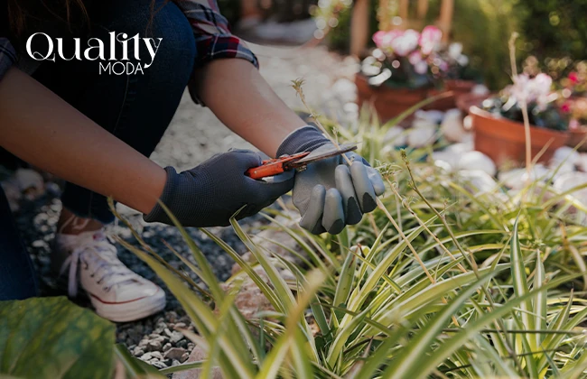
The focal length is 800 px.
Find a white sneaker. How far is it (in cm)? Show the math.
Position in the image: (106, 277)
Endpoints: (55, 237), (151, 314)
Size in the image = √((151 − 55)² + (314 − 237)²) = 123 px
True size ≈ 18.0 cm
Depth = focal length × true size ÷ size in the image = 800 × 18.0 ÷ 123 = 117.1 cm
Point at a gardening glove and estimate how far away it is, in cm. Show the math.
Position in the image: (218, 191)
Endpoints: (143, 217), (293, 173)
Size in the image = √((293 − 143)² + (217 − 173)²) = 156 px
True size ≈ 19.1 cm
Depth = focal length × true size ÷ size in the image = 800 × 19.1 ÷ 156 = 97.9 cm
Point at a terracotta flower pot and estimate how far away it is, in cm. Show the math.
Position in the image: (512, 138)
Endpoints: (473, 129), (563, 145)
Size in the image = √((563 − 473)² + (145 − 129)²) = 91 px
True size ≈ 21.4 cm
Depth = focal length × true size ÷ size in the image = 800 × 21.4 ÷ 91 = 188.1 cm
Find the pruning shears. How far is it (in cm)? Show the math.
Position in the image: (295, 161)
Endpoints: (246, 174), (356, 146)
Size in the image = √((356 − 246)² + (174 − 146)²) = 114 px
True size ≈ 14.0 cm
Depth = focal length × true size ÷ size in the image = 800 × 14.0 ÷ 114 = 98.2 cm
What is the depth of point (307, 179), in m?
1.025
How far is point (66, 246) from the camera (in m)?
1.212
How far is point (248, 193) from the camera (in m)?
0.979
